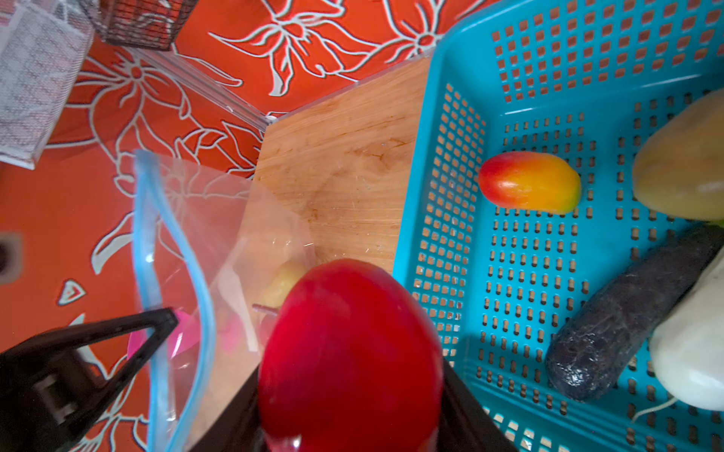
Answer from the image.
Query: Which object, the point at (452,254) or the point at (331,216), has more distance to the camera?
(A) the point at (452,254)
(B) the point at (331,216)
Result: B
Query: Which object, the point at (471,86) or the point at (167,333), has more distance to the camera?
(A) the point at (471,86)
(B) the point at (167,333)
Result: A
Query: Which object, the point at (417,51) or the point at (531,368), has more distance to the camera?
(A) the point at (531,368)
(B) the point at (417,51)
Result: B
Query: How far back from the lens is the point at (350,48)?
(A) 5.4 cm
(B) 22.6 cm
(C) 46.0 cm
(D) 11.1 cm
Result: C
